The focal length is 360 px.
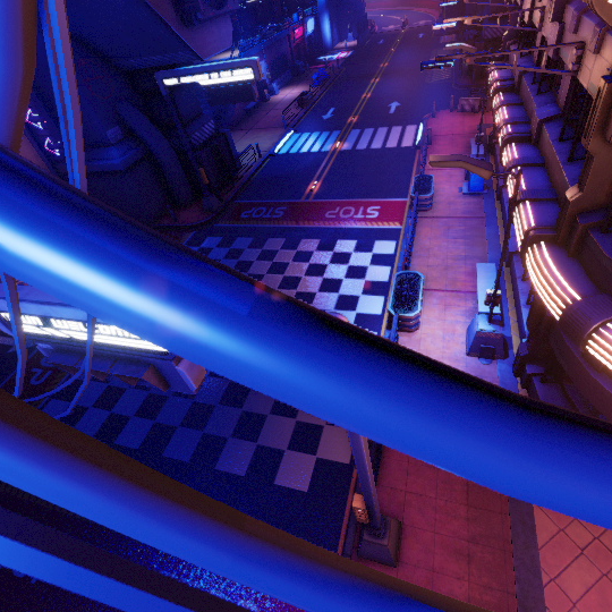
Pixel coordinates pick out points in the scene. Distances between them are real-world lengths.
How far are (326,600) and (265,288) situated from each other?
4.18 ft

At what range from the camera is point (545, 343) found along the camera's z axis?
9152mm

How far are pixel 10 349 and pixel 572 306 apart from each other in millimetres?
19924

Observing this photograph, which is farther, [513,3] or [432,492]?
[513,3]

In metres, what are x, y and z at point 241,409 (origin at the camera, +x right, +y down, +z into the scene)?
(-1.98, 3.22, 11.72)

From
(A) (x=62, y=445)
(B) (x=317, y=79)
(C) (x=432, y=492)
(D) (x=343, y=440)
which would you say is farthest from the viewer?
(B) (x=317, y=79)

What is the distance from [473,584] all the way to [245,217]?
18145mm

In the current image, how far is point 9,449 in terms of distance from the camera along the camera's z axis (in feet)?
3.61

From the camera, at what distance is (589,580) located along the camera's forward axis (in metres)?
7.18

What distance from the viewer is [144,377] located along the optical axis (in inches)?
190

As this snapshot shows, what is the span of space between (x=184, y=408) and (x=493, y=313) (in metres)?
10.4

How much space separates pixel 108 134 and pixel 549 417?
22.8m

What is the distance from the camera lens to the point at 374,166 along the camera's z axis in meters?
22.1

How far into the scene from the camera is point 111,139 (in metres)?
18.9

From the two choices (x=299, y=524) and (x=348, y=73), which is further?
(x=348, y=73)

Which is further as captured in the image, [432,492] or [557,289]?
[432,492]

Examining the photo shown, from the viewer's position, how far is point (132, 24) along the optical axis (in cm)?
1532

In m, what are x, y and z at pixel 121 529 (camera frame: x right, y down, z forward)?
(-0.60, 0.72, 1.25)

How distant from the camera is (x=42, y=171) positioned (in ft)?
2.25

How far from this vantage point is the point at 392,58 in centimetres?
4155

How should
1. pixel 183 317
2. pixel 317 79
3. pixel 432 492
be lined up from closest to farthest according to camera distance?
pixel 183 317
pixel 432 492
pixel 317 79

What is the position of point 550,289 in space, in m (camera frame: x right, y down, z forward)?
(4.55, -0.32, 6.55)

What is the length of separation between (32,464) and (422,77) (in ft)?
137
